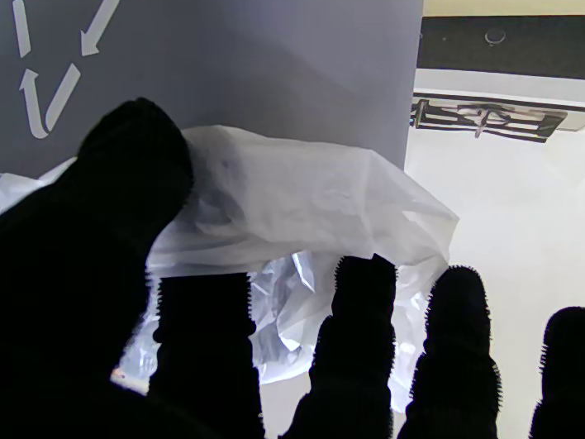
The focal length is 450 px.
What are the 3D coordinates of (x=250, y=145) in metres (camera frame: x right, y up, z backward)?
(-0.010, 0.018, -0.106)

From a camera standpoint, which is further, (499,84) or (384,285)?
(499,84)

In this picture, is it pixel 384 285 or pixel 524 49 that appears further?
pixel 524 49

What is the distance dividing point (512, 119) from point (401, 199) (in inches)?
18.70

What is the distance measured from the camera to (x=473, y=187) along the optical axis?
0.545 metres

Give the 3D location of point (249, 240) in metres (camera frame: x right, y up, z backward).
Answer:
(-0.010, -0.005, -0.105)

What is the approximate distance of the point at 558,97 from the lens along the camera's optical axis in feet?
1.615

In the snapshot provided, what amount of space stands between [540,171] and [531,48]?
5.60 inches

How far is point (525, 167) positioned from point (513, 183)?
23 millimetres

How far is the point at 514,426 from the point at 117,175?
56.2 cm

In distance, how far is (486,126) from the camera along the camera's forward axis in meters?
0.544

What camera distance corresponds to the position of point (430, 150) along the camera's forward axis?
1.869 ft

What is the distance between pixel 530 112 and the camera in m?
0.518

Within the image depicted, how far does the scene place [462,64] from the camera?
53.7 cm

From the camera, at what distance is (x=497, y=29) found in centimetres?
53.4

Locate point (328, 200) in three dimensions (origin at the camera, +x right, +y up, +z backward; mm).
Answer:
(9, 5, -114)

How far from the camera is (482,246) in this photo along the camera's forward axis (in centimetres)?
53.6

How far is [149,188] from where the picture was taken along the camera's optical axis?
0.075 metres

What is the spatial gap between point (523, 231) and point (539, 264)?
0.131ft

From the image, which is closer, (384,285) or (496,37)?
(384,285)

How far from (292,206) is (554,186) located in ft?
1.637
